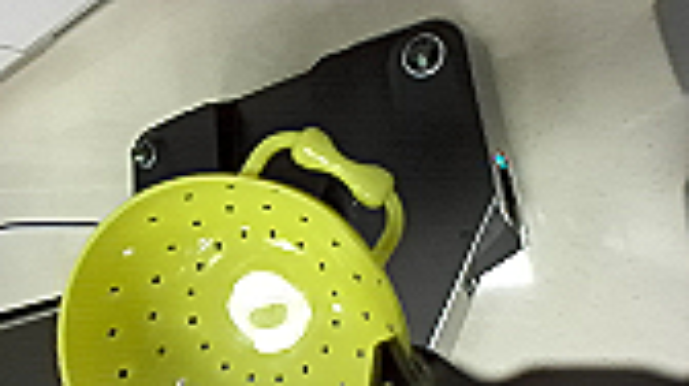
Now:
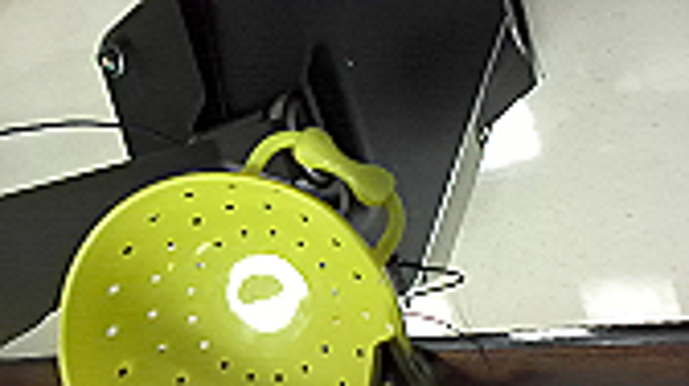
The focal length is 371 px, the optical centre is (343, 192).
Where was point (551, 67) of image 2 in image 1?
[538, 228]
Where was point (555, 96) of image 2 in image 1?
[541, 254]
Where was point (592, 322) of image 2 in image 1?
out of view
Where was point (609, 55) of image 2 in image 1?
[591, 225]
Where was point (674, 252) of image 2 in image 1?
out of view
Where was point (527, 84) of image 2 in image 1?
[513, 248]
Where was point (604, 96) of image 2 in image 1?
[588, 261]
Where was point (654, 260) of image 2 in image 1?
out of view
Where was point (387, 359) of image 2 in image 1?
on the gripper
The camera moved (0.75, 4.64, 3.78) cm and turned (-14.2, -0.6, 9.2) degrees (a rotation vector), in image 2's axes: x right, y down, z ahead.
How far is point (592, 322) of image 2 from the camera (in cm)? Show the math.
In image 1: out of view, so can't triangulate
Depth by eye ≈ 70.0 cm
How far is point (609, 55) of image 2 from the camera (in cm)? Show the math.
In image 1: (591, 225)
Lens distortion: small
Without the rotation = (591, 225) rotated by (14.2, 0.6, -9.2) degrees = (597, 91)
Shift in y = 91 − 55 = 36 px
Pixels from centre = 91 − 192 = -101 px
Depth = (focal length × move down − pixels from centre × move ahead) / shift = (371 × 4.64 − (-101) × 3.78) / 36 = (1721.44 − (-381.78)) / 36 = 2103.22 / 36 = 58.4 cm
